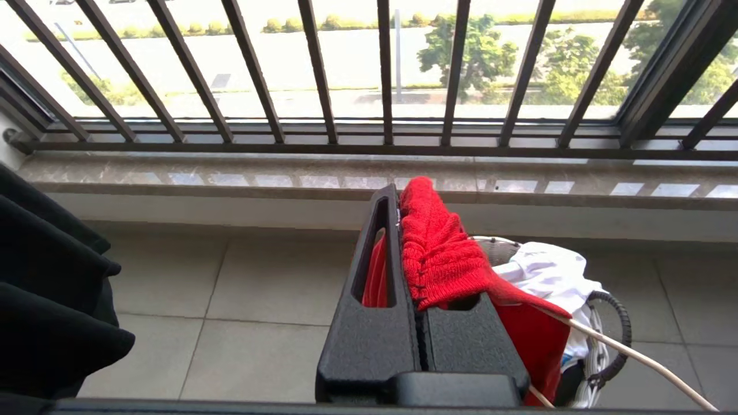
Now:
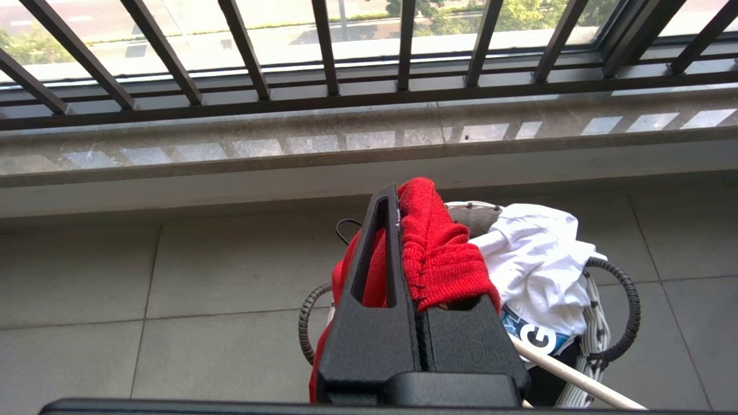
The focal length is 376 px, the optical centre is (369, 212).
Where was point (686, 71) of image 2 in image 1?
[696, 148]
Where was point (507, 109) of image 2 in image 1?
[534, 168]
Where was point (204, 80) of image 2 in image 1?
[289, 125]
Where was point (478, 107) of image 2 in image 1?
[509, 164]
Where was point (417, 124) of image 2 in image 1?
[455, 174]
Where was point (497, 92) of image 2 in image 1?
[525, 153]
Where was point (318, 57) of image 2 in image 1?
[380, 115]
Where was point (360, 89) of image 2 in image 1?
[410, 141]
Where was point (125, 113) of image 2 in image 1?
[225, 145]
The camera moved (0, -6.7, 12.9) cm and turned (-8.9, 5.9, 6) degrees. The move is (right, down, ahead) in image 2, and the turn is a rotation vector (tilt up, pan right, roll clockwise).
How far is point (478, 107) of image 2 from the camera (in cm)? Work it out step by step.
Match in image 1: (509, 164)
Lens distortion: small
Without the rotation = (509, 164) rotated by (8.9, -5.9, -6) degrees = (462, 93)
Parallax in x = 462 - 478 = -16 px
Pixels from centre = 462 - 369 = 93 px
Depth = (focal length · move right - pixels from centre · move ahead) / parallax = (376 · 0 - 93 · 12.9) / (-16) = (0 - 1199.7) / (-16) = -1199.7 / (-16) = 75.0 cm
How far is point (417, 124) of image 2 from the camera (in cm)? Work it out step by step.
Match in image 1: (455, 174)
Lens distortion: small
Without the rotation = (455, 174) rotated by (8.9, -5.9, -6) degrees = (409, 108)
Parallax in y = 108 - 124 = -16 px
Pixels from centre = 108 - 212 = -104 px
Depth = (focal length · move down - pixels from centre · move ahead) / parallax = (376 · (-6.7) - (-104) · 12.9) / (-16) = (-2519.2 - (-1341.6)) / (-16) = -1177.6 / (-16) = 73.6 cm
